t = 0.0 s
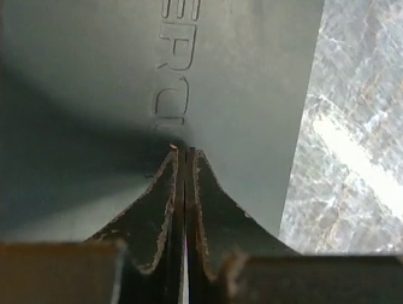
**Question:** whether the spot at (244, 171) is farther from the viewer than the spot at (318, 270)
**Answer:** Yep

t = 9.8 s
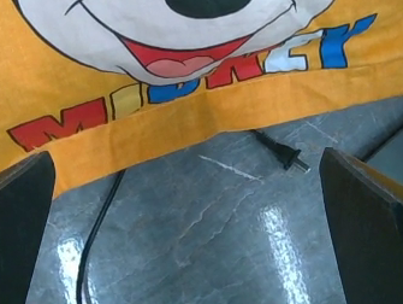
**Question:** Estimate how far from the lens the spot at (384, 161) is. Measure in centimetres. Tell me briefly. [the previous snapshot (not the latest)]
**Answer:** Approximately 22.4 cm.

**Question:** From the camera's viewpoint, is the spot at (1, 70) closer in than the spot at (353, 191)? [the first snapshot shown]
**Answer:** Yep

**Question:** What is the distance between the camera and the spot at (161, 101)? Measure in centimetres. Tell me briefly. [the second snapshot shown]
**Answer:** Around 44.0 cm.

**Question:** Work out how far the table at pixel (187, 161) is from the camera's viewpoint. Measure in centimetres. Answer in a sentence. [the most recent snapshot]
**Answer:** It's 45.9 cm away.

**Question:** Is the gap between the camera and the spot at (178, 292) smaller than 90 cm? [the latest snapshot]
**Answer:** Yep

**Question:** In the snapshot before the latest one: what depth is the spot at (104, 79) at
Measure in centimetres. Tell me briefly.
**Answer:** Roughly 13.5 cm from the viewpoint.

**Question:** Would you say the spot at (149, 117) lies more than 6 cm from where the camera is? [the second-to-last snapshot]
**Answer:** Yep

